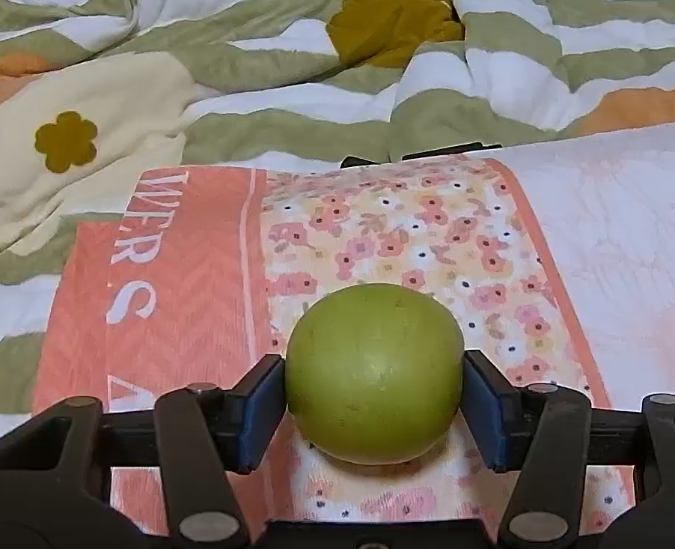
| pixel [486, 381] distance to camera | 4.9 in |
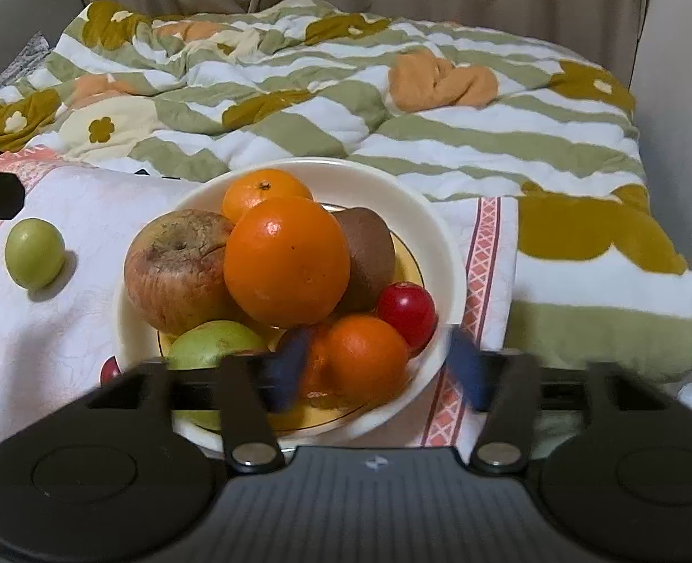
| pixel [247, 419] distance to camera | 2.9 in |
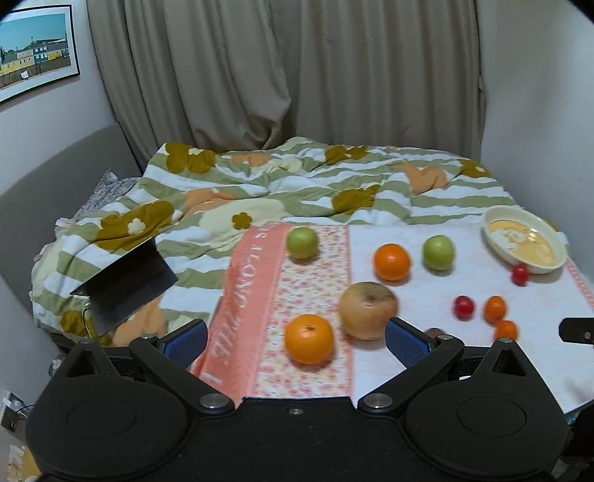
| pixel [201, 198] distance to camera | 38.8 in |
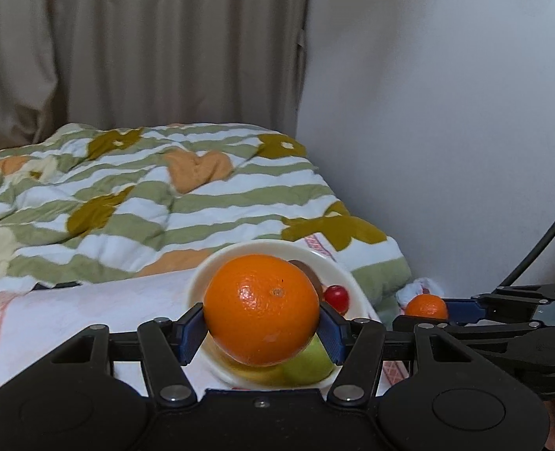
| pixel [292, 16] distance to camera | 42.0 in |
